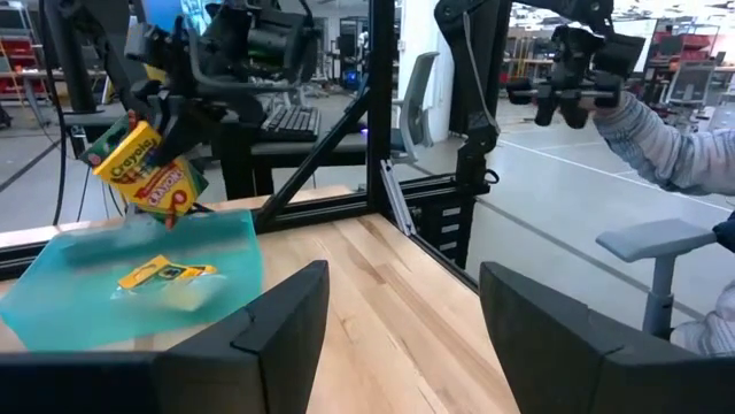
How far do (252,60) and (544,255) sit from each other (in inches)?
88.66

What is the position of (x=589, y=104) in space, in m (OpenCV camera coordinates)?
(0.349, -0.168, 0.588)

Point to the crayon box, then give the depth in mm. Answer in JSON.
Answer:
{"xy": [151, 167], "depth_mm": 409}

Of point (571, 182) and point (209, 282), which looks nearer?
point (209, 282)

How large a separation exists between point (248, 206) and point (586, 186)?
11.336ft

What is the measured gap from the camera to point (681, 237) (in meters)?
0.813

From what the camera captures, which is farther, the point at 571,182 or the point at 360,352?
the point at 571,182

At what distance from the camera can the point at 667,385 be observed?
0.046 metres

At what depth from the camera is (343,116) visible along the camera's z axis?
64.9cm

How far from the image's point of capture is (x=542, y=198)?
3.100 m

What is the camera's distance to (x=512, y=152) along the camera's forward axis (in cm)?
428.1

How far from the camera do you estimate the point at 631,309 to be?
71.21 inches

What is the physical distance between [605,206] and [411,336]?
316.4cm

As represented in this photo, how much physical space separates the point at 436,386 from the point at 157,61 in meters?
0.428

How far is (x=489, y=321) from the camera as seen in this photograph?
98 millimetres

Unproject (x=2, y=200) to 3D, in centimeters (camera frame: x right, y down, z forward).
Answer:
(-265.0, -6.5, 265.1)

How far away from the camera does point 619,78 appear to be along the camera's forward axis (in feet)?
1.866

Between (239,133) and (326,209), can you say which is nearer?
(326,209)
